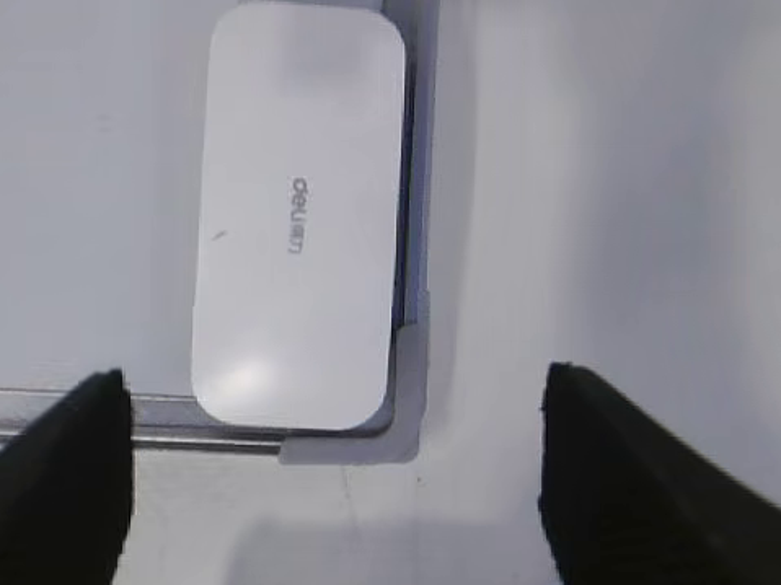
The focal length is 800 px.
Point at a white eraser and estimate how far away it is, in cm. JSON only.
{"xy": [304, 118], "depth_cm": 24.8}
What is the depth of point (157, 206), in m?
0.276
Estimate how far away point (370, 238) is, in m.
0.248
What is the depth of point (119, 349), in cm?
27.6
